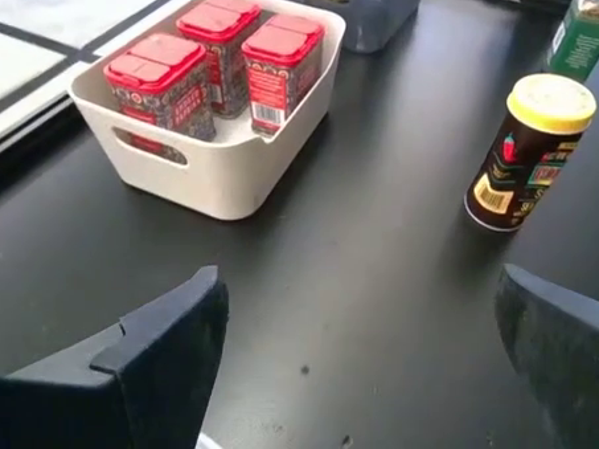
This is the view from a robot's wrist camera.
Give the horizontal direction the red box at [156, 73] has to move in to be centred in the image. right
what's the camera-frame offset from the white tray at [221, 184] to the red box at [156, 73] (left/right, up/down, forward/back)? Measure in cm. 4.6 cm to the left, then 7.6 cm up, then 0.5 cm forward
To bring the white tray at [221, 184] to the green-lidded jar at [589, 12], is the motion to the right or to the left in the image? right
Should the gripper go up or down in the frame to retreat from the green-lidded jar? down
